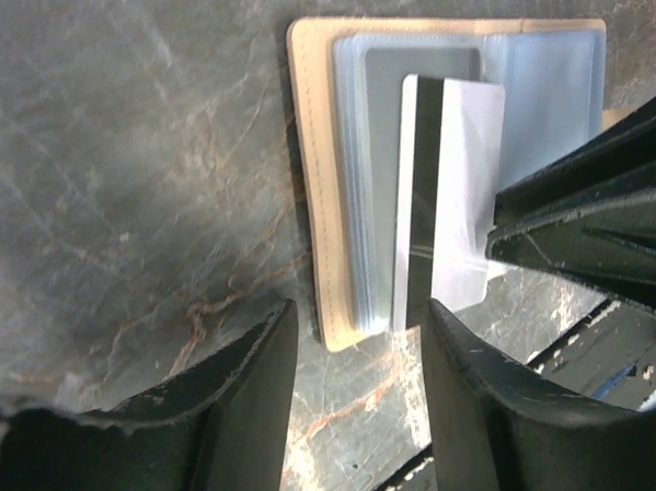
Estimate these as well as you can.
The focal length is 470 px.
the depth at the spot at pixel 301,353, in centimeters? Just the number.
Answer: 16.1
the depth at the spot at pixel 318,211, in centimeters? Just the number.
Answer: 14.5
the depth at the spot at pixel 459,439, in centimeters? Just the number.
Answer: 8.1
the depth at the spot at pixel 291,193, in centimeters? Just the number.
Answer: 14.5
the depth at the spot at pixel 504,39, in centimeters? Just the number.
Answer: 17.3
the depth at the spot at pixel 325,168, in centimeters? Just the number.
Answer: 14.3
